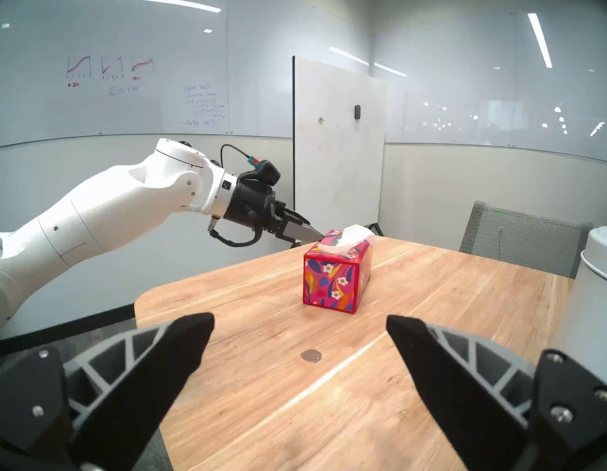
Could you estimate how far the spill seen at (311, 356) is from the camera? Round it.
0.4 metres
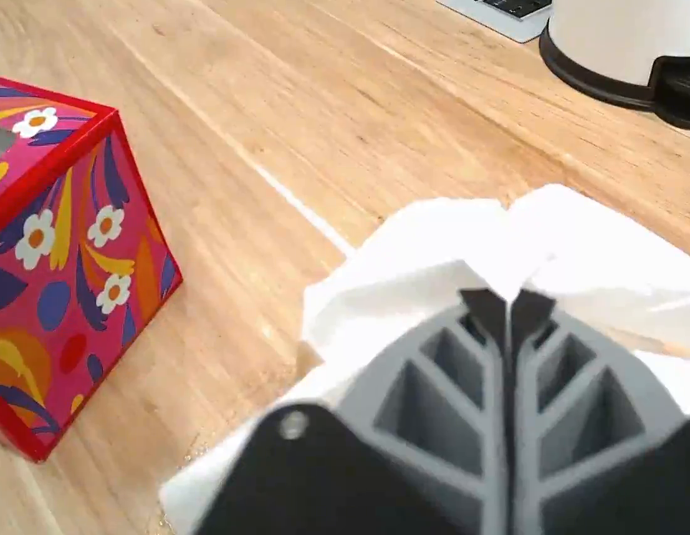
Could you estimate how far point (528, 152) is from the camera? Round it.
0.4 metres
